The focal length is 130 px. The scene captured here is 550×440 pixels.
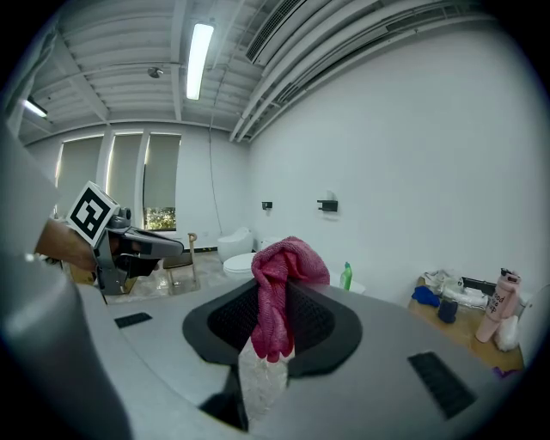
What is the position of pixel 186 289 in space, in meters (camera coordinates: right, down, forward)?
(-1.116, 0.907, 1.327)

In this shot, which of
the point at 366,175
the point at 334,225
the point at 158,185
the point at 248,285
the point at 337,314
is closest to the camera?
the point at 337,314

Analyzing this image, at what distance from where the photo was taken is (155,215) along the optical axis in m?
2.114

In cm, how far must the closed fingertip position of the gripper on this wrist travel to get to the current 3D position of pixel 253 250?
266.6

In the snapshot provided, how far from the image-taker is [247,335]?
82 millimetres

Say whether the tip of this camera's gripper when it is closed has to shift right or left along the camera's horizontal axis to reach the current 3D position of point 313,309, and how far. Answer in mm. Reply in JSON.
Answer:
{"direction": "right", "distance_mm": 30}

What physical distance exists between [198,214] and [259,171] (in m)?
1.571

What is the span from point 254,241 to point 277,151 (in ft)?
5.690

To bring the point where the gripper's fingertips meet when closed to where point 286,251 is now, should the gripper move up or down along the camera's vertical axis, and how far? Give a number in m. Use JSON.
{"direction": "up", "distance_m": 0.026}

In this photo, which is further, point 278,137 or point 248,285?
point 278,137

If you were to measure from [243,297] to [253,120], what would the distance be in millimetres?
2649

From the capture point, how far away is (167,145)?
2103 mm

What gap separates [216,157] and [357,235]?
3013 millimetres

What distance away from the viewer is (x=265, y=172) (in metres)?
2.251

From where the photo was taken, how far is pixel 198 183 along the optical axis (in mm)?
2492

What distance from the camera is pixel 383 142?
711 millimetres

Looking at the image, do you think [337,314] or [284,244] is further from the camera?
[284,244]

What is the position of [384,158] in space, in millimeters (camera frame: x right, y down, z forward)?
(780, -420, 727)

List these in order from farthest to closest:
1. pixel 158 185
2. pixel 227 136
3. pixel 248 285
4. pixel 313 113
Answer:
pixel 227 136, pixel 158 185, pixel 313 113, pixel 248 285

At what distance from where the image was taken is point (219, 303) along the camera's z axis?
6.4cm

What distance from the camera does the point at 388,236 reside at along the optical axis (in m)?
0.737

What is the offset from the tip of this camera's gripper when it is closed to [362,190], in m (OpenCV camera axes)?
(0.681, -0.262, 0.791)

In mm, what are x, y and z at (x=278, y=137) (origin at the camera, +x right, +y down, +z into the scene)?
(49, -1275, 1884)

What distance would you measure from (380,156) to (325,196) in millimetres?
554

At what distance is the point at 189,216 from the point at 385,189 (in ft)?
10.073

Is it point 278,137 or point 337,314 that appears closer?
point 337,314

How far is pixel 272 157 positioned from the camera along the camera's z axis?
203.8 cm
